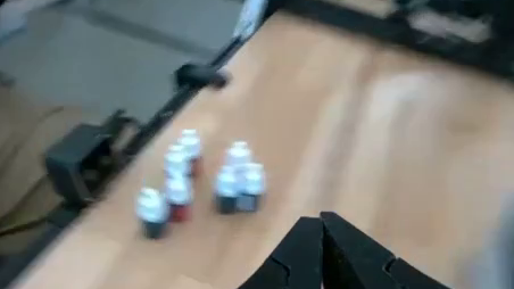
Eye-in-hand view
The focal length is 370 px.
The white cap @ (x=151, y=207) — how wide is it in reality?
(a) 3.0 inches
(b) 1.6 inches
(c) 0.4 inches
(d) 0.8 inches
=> (d)
